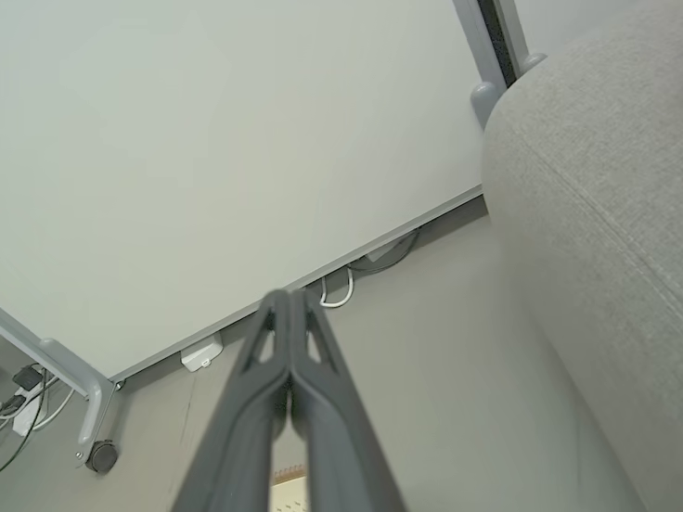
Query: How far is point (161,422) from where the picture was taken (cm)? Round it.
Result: 88 centimeters
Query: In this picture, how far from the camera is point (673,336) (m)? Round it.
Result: 0.22 meters
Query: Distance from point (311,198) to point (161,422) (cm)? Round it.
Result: 55 centimeters
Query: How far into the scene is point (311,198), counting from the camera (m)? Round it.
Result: 0.78 meters
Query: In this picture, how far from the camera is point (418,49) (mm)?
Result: 671 millimeters
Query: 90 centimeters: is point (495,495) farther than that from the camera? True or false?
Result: false
